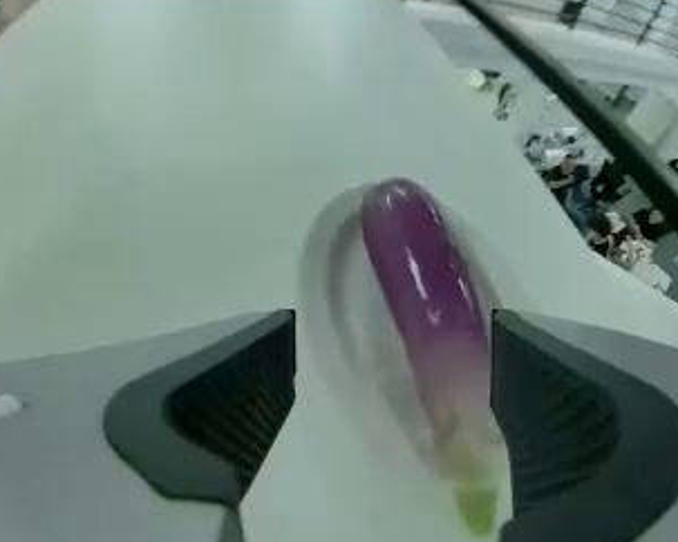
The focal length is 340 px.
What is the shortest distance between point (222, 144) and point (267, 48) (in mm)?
163

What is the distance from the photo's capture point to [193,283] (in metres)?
0.20

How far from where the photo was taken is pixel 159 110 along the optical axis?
26.7 centimetres

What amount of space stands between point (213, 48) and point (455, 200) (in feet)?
1.02

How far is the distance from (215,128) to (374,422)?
240 mm

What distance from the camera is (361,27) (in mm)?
368

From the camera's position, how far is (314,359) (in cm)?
18.6

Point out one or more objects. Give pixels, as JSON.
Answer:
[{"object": "eggplant", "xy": [428, 301]}]

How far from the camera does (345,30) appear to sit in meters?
0.36

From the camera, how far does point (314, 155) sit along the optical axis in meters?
0.26

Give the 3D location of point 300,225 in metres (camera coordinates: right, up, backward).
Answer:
(-0.025, 0.029, -0.225)

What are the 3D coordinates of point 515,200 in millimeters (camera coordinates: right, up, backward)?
(145, 52, -252)

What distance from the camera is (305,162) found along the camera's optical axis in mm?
254

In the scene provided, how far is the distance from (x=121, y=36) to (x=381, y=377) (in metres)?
0.45

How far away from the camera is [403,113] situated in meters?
0.29

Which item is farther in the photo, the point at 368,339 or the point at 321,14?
the point at 321,14

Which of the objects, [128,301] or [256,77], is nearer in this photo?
[128,301]

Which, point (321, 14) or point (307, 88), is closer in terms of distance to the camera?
point (307, 88)
